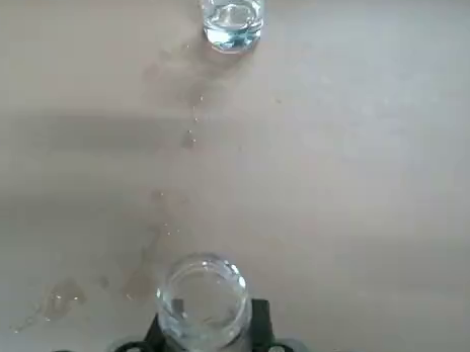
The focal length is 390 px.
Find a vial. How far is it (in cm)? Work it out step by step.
Pixel: (204, 300)
Endpoints: (157, 305), (250, 301)
Size in the image = √((250 − 157)² + (305 − 301)²) = 93 px
Real size ≈ 3.1 cm
Depth = focal length × real size ÷ size in the image = 390 × 3.1 ÷ 93 = 13.0 cm
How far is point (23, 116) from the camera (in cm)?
35.1
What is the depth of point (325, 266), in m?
0.289
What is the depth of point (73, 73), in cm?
36.9
